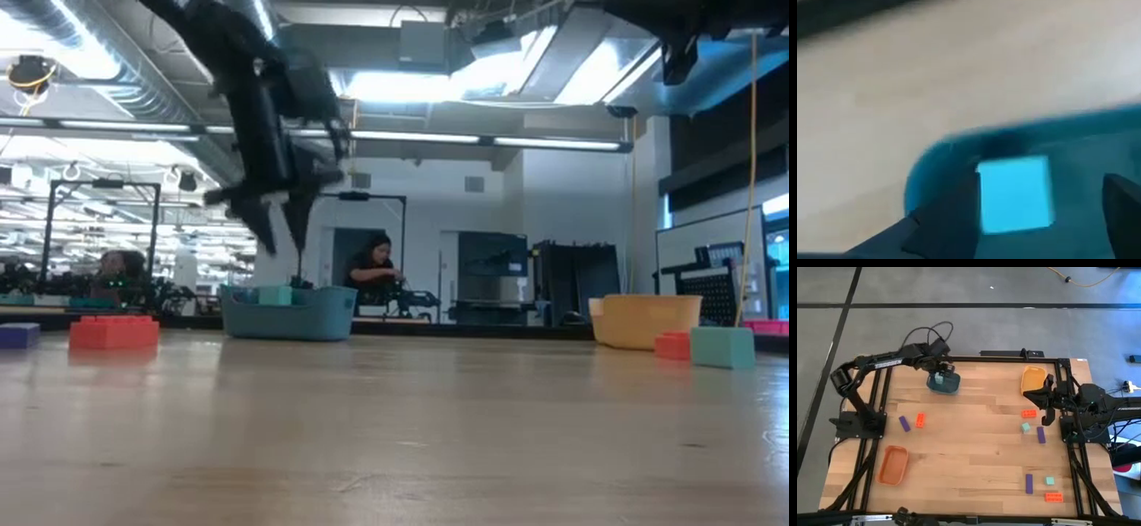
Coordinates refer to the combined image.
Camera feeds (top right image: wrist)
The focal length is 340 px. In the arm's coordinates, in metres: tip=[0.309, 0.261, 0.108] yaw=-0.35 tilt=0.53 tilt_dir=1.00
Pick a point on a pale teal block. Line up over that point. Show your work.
Pale teal block: at (1015, 193)
Spot straight below the gripper: (1016, 191)
Gap right in the image ≈ -0.001 m
Gap up in the image ≈ -0.001 m
Image right, in the arm's axes = (cos(yaw), sin(yaw)) = (cos(-0.35), sin(-0.35)) = (0.939, -0.343)
Image up, in the arm's axes = (-sin(yaw), cos(yaw)) = (0.343, 0.939)
Move = gap right * image right + gap up * image up = -0.001 * (0.939, -0.343) + (-0.001) * (0.343, 0.939) = (-0.001, -0.001) m
New position = tip + move = (0.309, 0.261) + (-0.001, -0.001) = (0.308, 0.260) m
Length of the move = sqrt((-0.001)^2 + (-0.001)^2) = 0.001 m
Lined up before the move (within 0.02 m)? 0.001 < 0.02, so yes
